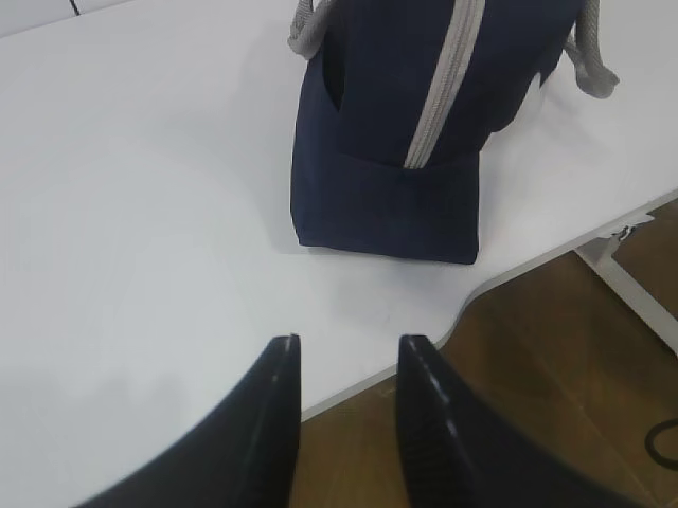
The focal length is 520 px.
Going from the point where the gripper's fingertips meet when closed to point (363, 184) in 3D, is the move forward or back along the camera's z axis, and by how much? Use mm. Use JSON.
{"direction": "forward", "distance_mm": 215}

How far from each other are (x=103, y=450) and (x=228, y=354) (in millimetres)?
96

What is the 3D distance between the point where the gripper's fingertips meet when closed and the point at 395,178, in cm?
22.3

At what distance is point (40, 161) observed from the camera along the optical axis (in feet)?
1.669

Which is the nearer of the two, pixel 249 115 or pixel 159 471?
pixel 159 471

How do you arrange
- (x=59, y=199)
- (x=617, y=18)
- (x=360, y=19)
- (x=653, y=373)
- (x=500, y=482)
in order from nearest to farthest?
(x=500, y=482)
(x=360, y=19)
(x=59, y=199)
(x=617, y=18)
(x=653, y=373)

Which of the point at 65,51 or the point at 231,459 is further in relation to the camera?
the point at 65,51

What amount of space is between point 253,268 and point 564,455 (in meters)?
0.806

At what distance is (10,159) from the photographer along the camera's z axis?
515mm

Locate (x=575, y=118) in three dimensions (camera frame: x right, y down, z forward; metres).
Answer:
(0.217, -0.109, 0.483)

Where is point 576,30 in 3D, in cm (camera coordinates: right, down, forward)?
(14.7, -12.8, 32.6)

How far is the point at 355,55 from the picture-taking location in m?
0.284

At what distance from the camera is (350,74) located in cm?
29.0

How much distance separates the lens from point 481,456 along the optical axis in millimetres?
72

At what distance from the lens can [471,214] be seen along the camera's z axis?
1.211ft

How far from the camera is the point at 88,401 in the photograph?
0.357m

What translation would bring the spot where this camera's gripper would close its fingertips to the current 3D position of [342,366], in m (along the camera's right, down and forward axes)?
(0.000, 0.054, 0.236)

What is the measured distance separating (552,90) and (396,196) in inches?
10.45

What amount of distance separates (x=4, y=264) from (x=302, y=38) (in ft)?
1.004

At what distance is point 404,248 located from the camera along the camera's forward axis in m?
0.382

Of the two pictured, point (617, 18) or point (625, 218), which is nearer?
point (625, 218)

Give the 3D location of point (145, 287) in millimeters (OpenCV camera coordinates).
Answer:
(-152, 40, 410)

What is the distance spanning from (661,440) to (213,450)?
1.121 metres

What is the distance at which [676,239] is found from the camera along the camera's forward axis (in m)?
1.170

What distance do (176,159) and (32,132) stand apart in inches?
6.60

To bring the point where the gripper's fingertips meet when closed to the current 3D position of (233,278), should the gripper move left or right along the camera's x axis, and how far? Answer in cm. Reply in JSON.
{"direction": "left", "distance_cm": 8.5}

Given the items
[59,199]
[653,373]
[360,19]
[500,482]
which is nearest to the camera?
[500,482]
